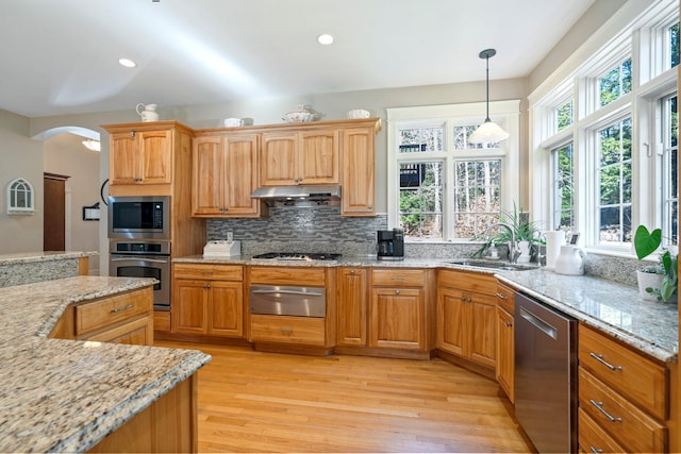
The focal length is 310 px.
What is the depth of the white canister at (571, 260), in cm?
214.6
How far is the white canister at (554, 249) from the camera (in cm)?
236.9
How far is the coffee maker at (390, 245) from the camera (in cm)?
317.0
